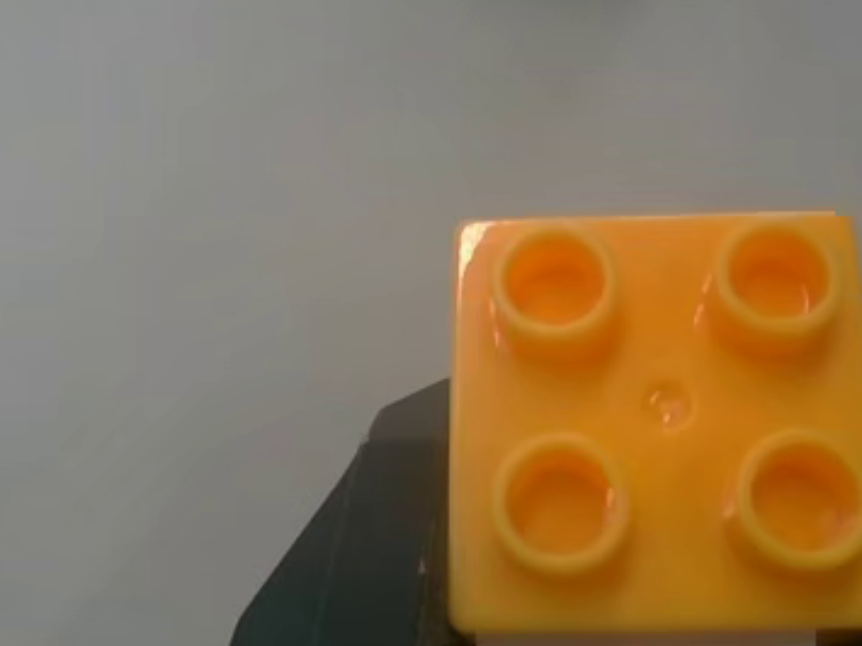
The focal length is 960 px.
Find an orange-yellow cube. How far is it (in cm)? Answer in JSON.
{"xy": [673, 452], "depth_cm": 7.2}
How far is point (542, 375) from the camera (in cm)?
7.5
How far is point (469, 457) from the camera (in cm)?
7.3
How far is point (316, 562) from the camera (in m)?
0.07
